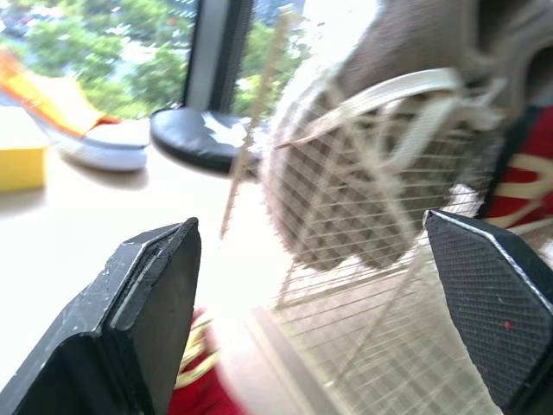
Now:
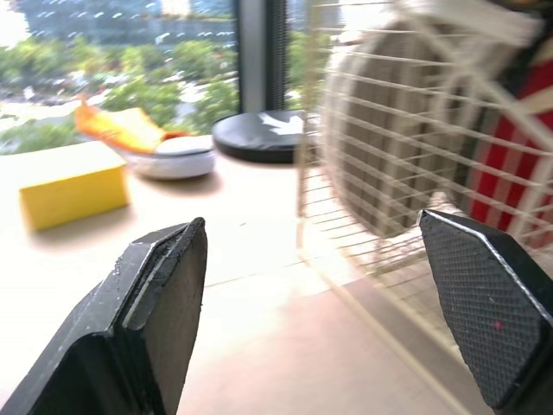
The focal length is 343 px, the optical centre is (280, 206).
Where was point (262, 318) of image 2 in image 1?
hidden
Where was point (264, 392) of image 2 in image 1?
hidden
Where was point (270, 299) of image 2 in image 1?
hidden
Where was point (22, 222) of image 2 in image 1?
out of view
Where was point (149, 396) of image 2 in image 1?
on the gripper
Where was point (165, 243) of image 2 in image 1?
on the gripper
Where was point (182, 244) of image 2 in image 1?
on the gripper
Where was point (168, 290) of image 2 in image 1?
on the gripper
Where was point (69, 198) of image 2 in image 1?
out of view
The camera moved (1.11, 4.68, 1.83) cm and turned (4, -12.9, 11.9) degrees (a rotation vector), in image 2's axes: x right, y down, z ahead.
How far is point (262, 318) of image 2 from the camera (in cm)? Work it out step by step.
In image 1: hidden, so can't triangulate
Depth ≈ 21.9 cm
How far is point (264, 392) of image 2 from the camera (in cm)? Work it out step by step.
In image 1: hidden, so can't triangulate
Depth ≈ 17.0 cm
